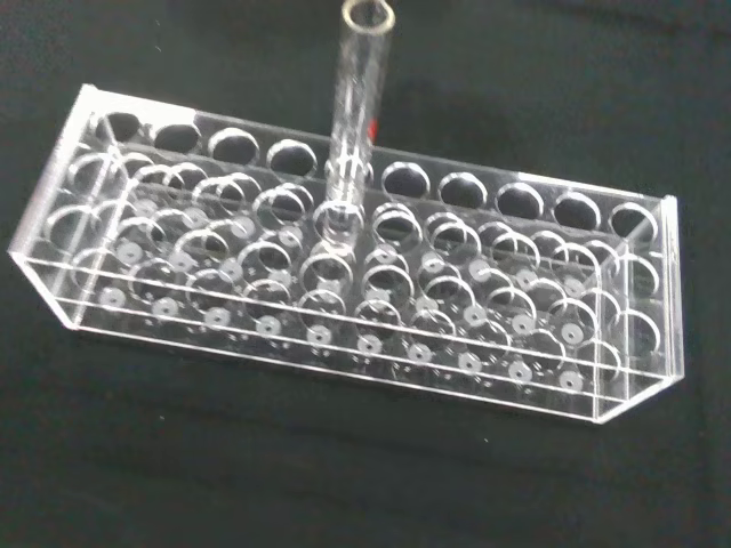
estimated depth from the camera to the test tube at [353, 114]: 25.2 cm
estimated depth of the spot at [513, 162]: 38.8 cm
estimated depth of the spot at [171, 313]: 32.0 cm
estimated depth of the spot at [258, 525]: 29.1 cm
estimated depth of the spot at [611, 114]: 41.1 cm
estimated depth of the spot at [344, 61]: 23.2 cm
